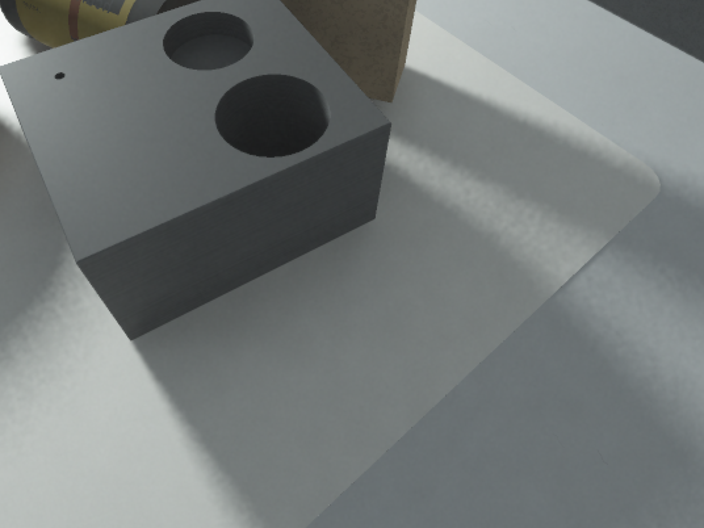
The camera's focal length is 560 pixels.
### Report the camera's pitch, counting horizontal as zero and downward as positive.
60 degrees

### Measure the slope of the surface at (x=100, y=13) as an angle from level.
46 degrees

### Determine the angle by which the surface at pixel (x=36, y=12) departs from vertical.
20 degrees

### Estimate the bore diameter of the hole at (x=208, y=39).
0.04 metres

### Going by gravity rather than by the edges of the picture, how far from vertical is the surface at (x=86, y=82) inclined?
90 degrees

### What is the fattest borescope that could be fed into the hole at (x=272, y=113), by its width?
0.05 metres

